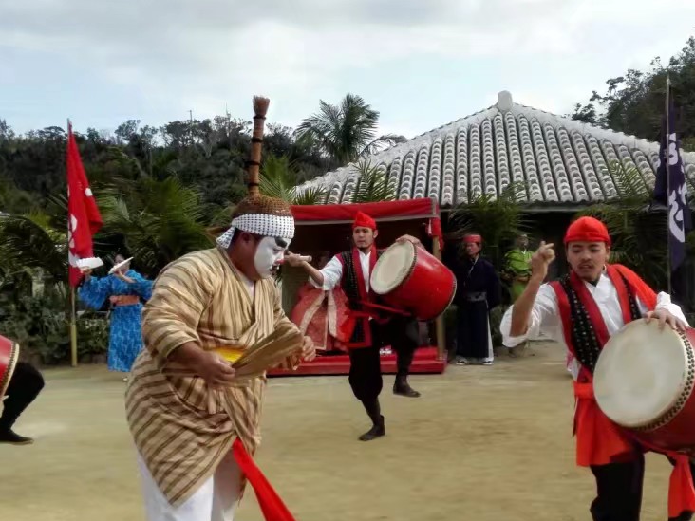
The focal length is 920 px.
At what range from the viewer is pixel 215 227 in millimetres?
11080

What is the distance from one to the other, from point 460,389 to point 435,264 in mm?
3032

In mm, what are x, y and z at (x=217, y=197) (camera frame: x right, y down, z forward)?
(-3444, -1667, 24921)

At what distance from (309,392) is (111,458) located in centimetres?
320

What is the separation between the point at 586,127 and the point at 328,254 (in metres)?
6.23

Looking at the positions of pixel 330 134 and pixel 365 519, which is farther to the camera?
pixel 330 134

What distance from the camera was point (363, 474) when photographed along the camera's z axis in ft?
17.9

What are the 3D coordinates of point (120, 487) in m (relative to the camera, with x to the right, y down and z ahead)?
(-1.29, 1.29, 5.31)

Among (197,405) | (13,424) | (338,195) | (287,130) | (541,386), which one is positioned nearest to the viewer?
(197,405)

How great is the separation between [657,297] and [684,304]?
723cm

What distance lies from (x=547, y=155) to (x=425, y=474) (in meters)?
9.70

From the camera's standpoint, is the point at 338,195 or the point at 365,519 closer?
the point at 365,519

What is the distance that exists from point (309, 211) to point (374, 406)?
4.02m

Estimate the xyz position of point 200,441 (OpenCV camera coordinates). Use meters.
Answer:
(-0.47, 0.58, 2.96)

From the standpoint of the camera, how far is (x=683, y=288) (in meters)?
9.91

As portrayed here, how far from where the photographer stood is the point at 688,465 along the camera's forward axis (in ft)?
11.0

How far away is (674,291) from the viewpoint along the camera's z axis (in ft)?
26.8

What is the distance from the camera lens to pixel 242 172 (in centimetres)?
2638

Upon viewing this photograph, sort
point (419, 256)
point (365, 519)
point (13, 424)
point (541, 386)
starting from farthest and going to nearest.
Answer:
point (541, 386) → point (13, 424) → point (419, 256) → point (365, 519)

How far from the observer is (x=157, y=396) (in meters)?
2.98

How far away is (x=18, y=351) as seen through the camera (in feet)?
15.8

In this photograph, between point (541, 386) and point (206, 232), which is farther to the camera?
point (206, 232)

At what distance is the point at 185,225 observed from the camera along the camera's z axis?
11.5 m
